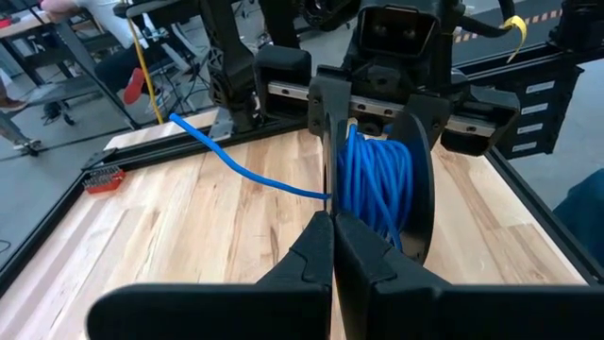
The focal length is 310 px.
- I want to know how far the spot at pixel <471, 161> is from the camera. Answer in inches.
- Roughly 16.6 inches.
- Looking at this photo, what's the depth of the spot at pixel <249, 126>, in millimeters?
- About 601 millimeters from the camera.
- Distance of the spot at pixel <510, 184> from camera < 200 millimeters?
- nope
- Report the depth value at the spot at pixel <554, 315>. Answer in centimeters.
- Depth: 3.5 centimeters.
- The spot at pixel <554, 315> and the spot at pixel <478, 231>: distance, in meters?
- They're about 0.352 meters apart.
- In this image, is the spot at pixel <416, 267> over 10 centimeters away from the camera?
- nope
